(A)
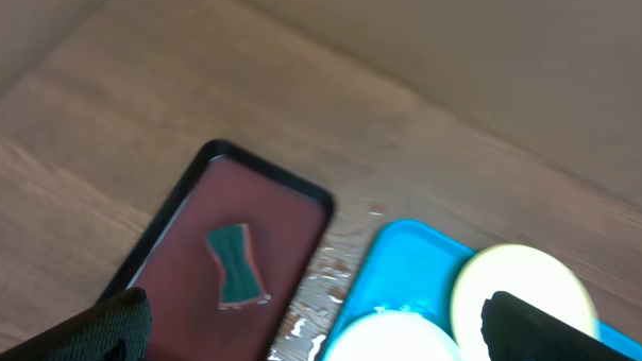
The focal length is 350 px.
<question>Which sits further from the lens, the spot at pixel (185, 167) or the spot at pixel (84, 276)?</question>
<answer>the spot at pixel (185, 167)</answer>
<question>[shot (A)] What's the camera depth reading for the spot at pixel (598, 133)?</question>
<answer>47.5cm</answer>
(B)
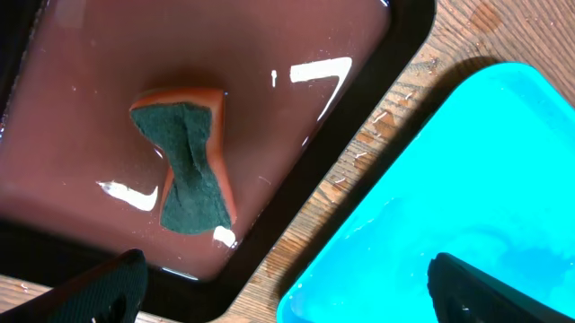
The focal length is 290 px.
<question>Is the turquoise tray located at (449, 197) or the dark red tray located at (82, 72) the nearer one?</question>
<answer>the dark red tray</answer>
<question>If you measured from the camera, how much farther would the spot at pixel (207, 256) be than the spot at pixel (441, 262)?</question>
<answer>15.0cm</answer>
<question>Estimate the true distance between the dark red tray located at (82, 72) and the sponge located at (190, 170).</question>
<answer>8.5cm</answer>
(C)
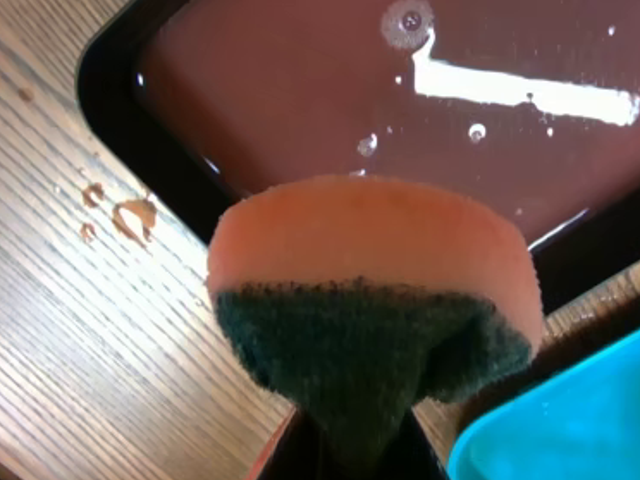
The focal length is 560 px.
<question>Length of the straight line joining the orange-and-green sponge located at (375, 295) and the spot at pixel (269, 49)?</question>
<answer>17.6cm</answer>
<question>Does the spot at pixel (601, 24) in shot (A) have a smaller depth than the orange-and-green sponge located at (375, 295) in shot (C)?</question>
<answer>no</answer>
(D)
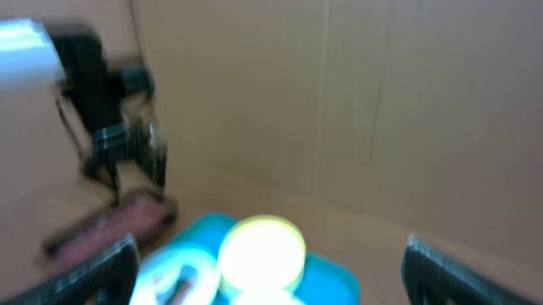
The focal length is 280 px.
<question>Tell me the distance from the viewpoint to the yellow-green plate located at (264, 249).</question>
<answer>62.1cm</answer>
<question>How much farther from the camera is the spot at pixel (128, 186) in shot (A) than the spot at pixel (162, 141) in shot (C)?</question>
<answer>20.3cm</answer>
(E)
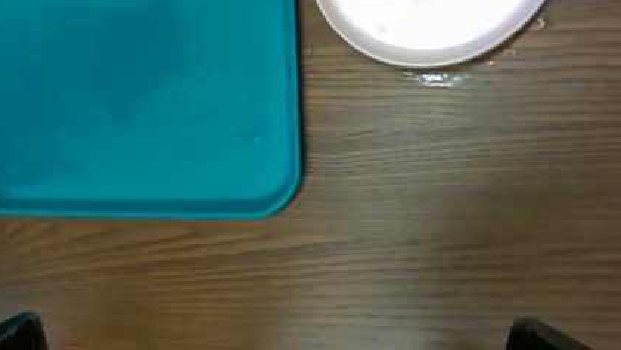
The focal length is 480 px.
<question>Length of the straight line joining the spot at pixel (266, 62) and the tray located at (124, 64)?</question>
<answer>15.3cm</answer>
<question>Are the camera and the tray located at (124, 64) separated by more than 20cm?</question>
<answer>yes</answer>
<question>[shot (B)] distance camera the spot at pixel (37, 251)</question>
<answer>19.5cm</answer>
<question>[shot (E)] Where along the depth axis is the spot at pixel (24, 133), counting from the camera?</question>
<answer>50.6cm</answer>
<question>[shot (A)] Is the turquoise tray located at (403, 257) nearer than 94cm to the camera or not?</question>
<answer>yes</answer>
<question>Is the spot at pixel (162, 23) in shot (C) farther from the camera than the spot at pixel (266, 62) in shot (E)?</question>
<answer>no</answer>
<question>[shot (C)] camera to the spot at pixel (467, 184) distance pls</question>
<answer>23.7cm</answer>
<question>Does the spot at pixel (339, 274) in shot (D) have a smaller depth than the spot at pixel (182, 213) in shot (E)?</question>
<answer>no</answer>
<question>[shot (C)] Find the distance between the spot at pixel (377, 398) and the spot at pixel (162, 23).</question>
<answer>18.6cm</answer>
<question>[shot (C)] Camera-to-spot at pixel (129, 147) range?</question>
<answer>20.8cm</answer>
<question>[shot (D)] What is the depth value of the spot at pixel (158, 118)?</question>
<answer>108.0cm</answer>
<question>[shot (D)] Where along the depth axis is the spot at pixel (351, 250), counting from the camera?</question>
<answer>61.8cm</answer>
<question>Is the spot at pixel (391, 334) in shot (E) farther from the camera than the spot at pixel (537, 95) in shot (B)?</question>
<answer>yes</answer>
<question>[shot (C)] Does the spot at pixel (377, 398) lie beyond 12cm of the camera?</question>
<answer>no</answer>
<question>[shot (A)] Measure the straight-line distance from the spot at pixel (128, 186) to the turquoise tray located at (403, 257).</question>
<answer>36.7cm</answer>
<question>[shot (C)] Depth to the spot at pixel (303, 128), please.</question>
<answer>23.0cm</answer>
